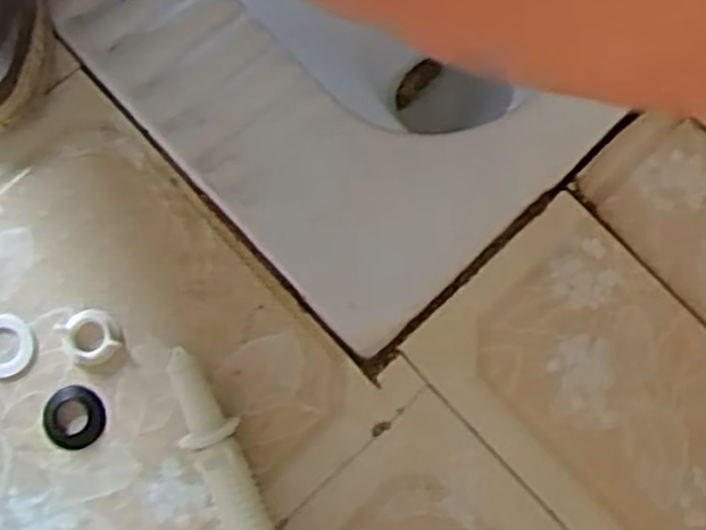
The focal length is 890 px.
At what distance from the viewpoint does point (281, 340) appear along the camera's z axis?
54.3 centimetres

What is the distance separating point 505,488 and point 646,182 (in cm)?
21.4

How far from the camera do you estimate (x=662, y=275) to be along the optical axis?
1.831 ft

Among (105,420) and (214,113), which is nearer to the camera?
(105,420)

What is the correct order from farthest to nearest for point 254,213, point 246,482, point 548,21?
point 254,213, point 246,482, point 548,21

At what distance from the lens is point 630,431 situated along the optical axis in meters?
0.54

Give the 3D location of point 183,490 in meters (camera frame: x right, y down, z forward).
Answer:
(-0.097, 0.130, 0.514)

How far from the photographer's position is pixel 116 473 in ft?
1.69

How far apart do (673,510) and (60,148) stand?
432 mm

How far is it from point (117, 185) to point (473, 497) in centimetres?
28.8

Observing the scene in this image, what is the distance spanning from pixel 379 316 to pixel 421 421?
0.229 feet

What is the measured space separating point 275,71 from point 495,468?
0.29 metres

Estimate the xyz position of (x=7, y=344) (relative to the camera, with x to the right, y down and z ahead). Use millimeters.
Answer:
(-204, 47, 528)

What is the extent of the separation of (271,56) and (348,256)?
0.466 feet

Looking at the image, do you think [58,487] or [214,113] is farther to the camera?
[214,113]

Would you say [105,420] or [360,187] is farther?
[360,187]

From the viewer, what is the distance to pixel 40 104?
1.837 ft

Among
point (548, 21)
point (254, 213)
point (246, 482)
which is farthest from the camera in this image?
point (254, 213)

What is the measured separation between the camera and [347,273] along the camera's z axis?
56.6cm

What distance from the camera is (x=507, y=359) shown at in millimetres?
540

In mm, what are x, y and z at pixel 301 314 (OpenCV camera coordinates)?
(-31, 30, 543)

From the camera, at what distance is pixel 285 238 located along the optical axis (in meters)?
0.55

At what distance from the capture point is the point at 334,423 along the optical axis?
526 millimetres
